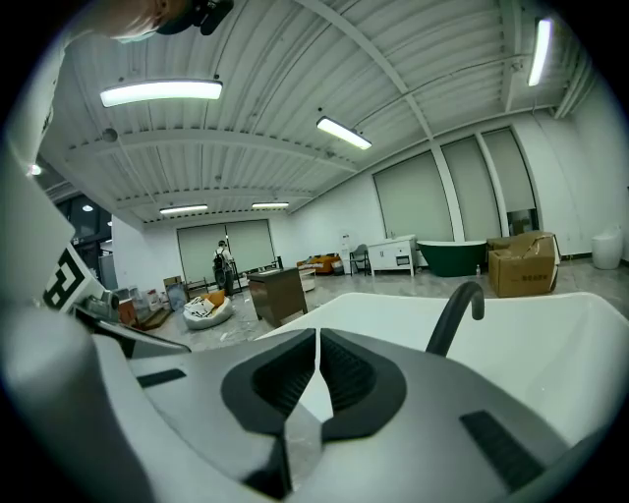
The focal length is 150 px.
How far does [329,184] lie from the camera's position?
431.4 centimetres

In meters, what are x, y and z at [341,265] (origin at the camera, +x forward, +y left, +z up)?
(4.368, -0.733, -0.350)

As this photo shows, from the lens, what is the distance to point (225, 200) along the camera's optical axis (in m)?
3.88

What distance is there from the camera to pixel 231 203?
4207 millimetres

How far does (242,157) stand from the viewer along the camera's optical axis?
235.4cm

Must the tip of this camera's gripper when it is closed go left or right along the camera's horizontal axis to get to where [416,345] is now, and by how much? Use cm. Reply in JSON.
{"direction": "right", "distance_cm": 51.6}

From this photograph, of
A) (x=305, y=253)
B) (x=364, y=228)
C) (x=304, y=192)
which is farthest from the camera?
(x=305, y=253)

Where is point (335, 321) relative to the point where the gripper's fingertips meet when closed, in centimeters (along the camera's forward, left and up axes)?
(74.7, -12.1, -35.9)

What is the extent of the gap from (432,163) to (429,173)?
23.3 cm

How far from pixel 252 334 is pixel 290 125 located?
123.51 inches

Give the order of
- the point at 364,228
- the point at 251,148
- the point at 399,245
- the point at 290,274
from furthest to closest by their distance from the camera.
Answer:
the point at 364,228 > the point at 399,245 > the point at 251,148 > the point at 290,274

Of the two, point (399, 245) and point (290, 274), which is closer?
point (290, 274)

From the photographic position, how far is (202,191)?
2946 mm

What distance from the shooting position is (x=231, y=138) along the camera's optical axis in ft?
5.44

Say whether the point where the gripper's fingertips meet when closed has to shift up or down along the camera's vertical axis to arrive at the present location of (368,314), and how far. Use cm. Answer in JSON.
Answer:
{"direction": "down", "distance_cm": 32.1}

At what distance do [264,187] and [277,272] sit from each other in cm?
315.5

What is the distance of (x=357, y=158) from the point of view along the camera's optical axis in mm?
3254

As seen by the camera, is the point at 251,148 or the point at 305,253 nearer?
the point at 251,148

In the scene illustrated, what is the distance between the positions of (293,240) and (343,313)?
4959 millimetres

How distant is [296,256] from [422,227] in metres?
4.28

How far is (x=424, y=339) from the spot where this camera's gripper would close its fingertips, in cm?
82.5

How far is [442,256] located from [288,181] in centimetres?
399.8

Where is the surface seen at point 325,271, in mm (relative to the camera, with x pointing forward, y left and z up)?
(4638, -280, -556)

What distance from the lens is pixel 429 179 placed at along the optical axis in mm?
2553

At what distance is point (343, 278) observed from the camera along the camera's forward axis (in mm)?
3852

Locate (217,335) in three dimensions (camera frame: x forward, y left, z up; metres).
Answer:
(1.766, 1.445, -1.188)

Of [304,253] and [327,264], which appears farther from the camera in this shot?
[304,253]
